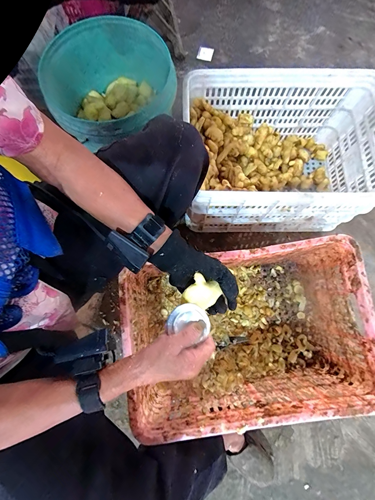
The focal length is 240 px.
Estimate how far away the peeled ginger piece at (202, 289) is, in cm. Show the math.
Endpoints: (201, 274), (184, 302)
Actual span ≈ 5.4 cm
Span in pixels = √((201 − 184)² + (302 − 274)²) = 33 px
Depth = focal length × actual span / span in pixels = 240 × 5.4 / 33 = 39.3 cm
